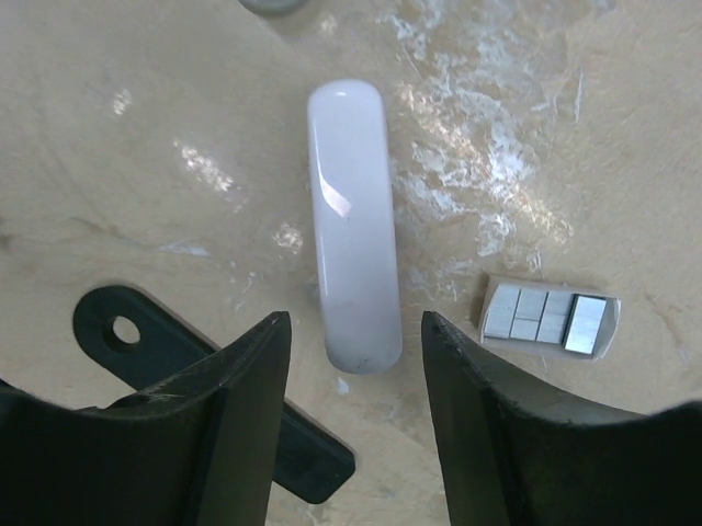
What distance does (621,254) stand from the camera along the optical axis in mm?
195

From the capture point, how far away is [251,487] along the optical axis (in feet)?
0.30

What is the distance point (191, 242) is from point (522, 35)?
16.7cm

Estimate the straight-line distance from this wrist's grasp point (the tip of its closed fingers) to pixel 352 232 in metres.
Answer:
0.03

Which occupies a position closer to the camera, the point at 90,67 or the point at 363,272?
the point at 363,272

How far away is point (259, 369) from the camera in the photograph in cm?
9.9

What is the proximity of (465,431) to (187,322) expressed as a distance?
16.1cm

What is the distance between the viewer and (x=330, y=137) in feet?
0.48

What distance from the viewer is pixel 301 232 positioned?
0.20 metres

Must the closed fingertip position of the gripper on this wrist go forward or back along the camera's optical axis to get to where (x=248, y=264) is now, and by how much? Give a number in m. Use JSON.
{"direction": "forward", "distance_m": 0.051}

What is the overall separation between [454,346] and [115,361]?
0.18 metres

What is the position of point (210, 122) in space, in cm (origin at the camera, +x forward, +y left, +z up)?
(18.4, 6.4, 6.3)

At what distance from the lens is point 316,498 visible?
229 millimetres

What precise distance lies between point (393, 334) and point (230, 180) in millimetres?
99

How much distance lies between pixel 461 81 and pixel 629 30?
6.9 centimetres

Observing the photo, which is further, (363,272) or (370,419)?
(370,419)

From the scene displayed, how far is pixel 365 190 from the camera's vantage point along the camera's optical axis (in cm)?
15.0

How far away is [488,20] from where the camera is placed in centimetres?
17.1

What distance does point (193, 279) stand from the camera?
203mm

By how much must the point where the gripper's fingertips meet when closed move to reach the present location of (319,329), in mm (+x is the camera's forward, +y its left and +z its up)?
(59, 18, -11)

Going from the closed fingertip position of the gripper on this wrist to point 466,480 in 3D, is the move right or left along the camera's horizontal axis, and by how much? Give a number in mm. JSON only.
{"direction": "right", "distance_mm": 23}

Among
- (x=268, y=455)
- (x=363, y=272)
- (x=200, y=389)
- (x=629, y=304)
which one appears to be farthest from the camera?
(x=629, y=304)

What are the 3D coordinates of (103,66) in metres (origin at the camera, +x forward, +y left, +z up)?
(0.179, 0.107, 0.085)

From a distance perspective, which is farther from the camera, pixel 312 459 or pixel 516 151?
pixel 312 459

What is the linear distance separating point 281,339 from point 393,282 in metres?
0.05

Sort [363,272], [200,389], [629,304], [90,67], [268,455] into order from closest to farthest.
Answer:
[200,389]
[268,455]
[363,272]
[90,67]
[629,304]

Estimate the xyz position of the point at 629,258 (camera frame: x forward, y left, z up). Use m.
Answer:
(0.196, -0.123, 0.005)
